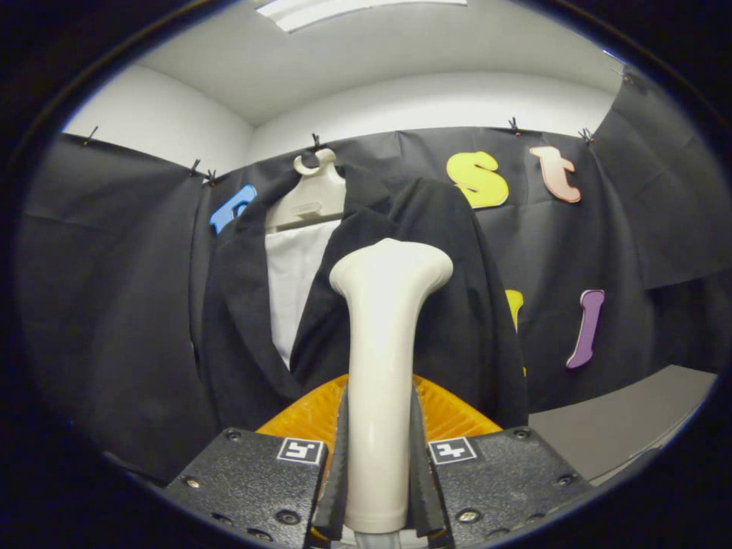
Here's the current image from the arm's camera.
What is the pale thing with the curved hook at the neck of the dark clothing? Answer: It's a clothes hanger.
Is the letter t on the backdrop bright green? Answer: No, it's a pale orange-pink.
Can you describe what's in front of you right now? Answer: I'm holding a smooth, cream-coloured object with a flared top upright in my gripper. Behind it, a dark jacket hangs on a pale hanger against black fabric. Some colourful letter shapes are fixed to the fabric, and the wall and ceiling above are white.
how far between the spot at (422, 210) and the spot at (465, 441)
Report lengths in mm. Spell it out. Answer: two hundred forty-eight millimetres
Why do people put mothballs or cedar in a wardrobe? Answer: To keep moths off the clothes.
